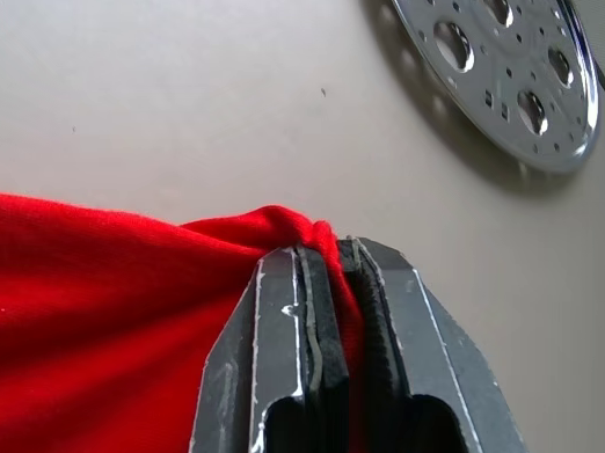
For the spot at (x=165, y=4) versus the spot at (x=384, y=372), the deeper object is the spot at (x=165, y=4).
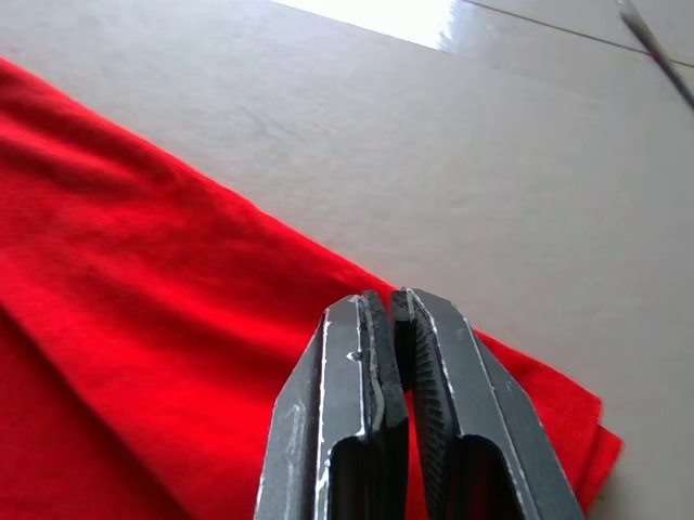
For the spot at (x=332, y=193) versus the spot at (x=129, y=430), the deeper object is the spot at (x=332, y=193).
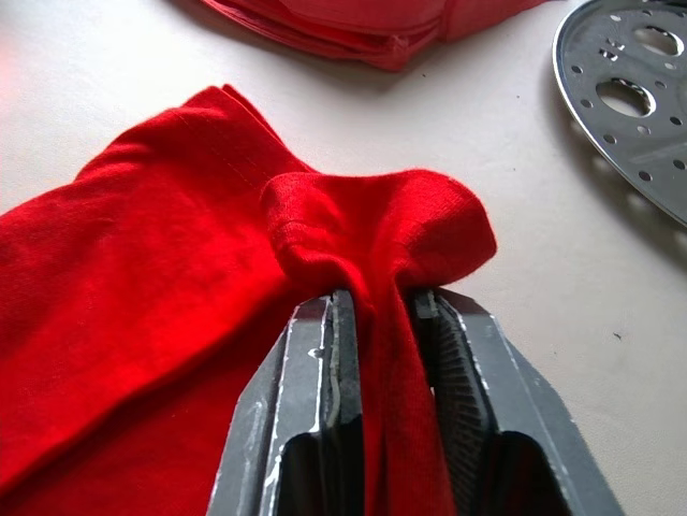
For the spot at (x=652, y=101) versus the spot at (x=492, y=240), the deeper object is the spot at (x=652, y=101).
